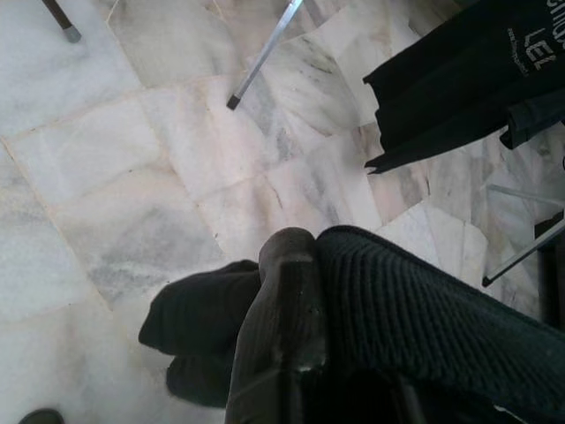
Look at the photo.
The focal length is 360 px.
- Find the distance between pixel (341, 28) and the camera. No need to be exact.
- 123 centimetres
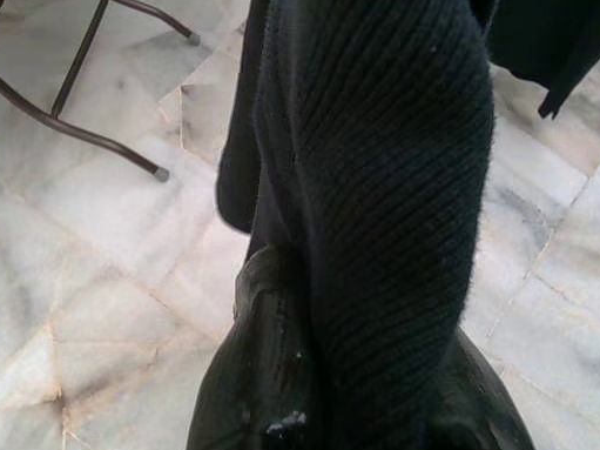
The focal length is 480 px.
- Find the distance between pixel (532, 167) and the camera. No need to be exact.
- 102 centimetres
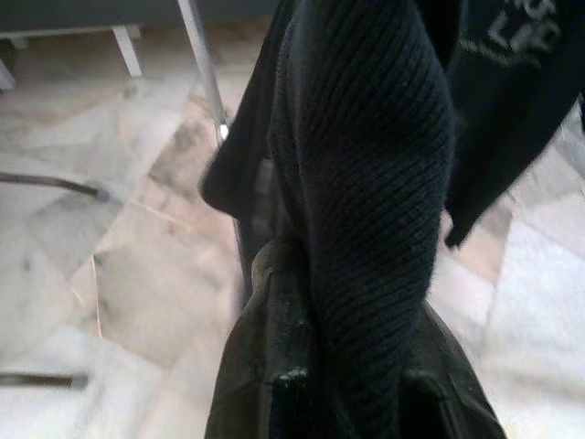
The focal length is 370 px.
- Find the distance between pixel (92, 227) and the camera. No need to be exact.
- 90 centimetres
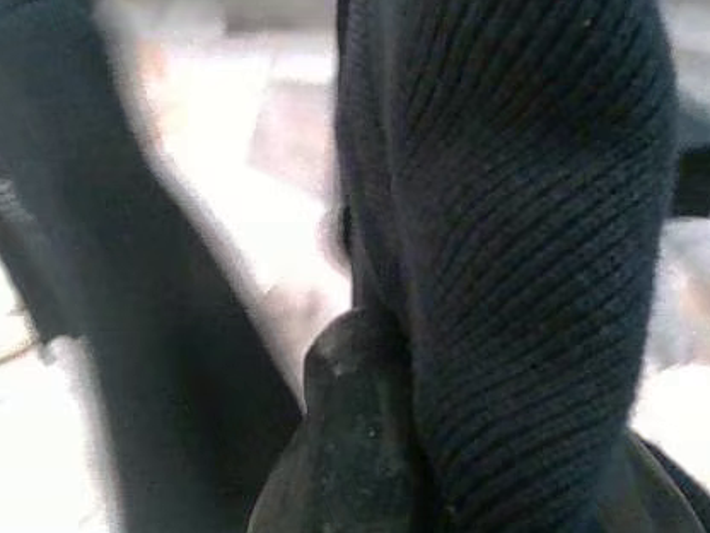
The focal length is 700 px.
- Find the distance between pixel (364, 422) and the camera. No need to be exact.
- 6 centimetres
